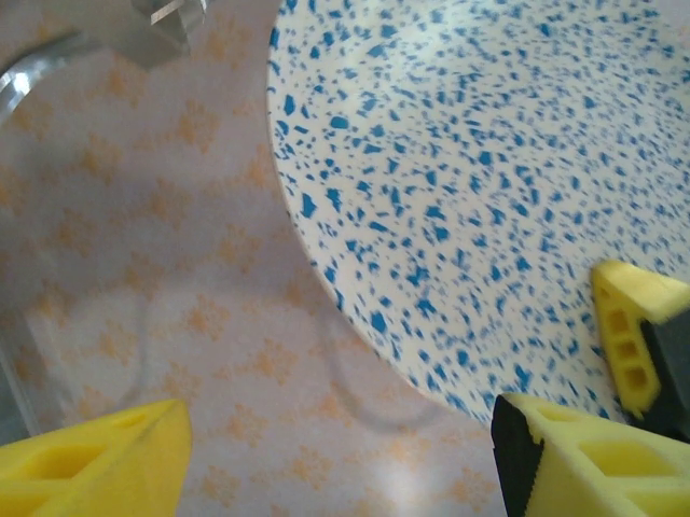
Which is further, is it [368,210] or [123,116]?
[123,116]

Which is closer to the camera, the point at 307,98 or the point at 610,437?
the point at 610,437

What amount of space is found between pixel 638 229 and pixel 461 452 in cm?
38.1

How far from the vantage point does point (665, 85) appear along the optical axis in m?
0.229

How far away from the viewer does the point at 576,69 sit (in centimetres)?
21.1

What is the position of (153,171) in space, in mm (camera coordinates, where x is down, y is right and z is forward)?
(-101, -213, 483)

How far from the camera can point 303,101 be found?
153 mm

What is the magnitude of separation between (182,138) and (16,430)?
37.4 centimetres

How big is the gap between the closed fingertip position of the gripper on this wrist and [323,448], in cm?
46.7

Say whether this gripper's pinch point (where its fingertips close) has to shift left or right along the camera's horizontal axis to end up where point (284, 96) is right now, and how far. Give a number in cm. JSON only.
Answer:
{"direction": "left", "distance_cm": 2.1}

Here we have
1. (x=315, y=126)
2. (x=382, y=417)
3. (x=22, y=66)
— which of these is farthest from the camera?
(x=382, y=417)

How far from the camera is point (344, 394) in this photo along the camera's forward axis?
19.79 inches

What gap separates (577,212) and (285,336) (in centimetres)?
36.8

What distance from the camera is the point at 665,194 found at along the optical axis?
0.216 metres

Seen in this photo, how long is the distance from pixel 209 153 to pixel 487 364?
404 mm

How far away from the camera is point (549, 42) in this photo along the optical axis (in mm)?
207

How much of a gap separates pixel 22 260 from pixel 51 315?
0.247 feet

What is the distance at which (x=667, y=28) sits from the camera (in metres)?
0.230

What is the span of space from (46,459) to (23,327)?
57.9cm

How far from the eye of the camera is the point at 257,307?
49.7cm

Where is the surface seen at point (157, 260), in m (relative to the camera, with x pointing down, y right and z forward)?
(0.001, -0.215, 0.499)

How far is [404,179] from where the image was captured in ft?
0.545

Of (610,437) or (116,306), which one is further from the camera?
(116,306)

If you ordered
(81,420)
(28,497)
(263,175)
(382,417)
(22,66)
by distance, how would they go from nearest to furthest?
1. (28,497)
2. (22,66)
3. (263,175)
4. (382,417)
5. (81,420)

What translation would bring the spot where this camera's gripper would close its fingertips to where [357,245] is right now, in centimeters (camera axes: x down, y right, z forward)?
(-4.0, 0.5, 5.8)

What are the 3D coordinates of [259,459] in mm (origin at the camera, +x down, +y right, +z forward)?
(251, -101, 528)

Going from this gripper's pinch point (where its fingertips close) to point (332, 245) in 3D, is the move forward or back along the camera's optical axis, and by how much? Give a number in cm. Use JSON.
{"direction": "forward", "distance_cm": 5.1}
